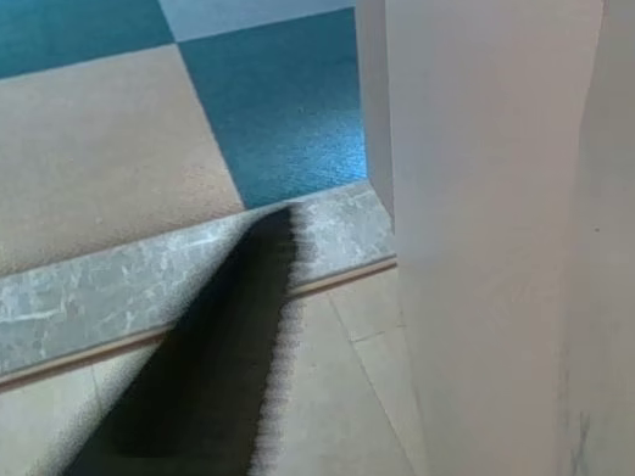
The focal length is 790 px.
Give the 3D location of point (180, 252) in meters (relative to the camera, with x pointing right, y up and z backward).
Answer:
(-0.239, -0.028, -1.475)

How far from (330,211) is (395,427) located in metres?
0.50

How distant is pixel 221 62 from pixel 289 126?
0.33m

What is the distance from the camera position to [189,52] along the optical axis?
2017 millimetres

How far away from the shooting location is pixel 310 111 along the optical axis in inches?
70.03

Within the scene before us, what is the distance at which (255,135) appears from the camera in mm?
1731

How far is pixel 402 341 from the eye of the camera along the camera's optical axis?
1.28 metres

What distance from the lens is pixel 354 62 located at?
1906mm

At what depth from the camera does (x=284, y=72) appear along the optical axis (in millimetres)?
1900

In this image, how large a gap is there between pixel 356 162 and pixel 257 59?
1.585ft

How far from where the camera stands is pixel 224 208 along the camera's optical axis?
61.53 inches

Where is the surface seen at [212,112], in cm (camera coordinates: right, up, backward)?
(-22.2, 27.5, -181.0)

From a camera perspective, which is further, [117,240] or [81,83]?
[81,83]

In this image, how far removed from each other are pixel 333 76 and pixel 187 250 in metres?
0.62

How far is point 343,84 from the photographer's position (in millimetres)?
1840

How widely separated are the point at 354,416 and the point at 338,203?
476 millimetres

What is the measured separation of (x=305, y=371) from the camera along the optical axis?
1272 millimetres

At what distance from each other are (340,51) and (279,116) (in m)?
0.29

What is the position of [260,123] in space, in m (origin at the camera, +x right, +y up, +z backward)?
(-0.116, 0.246, -1.759)
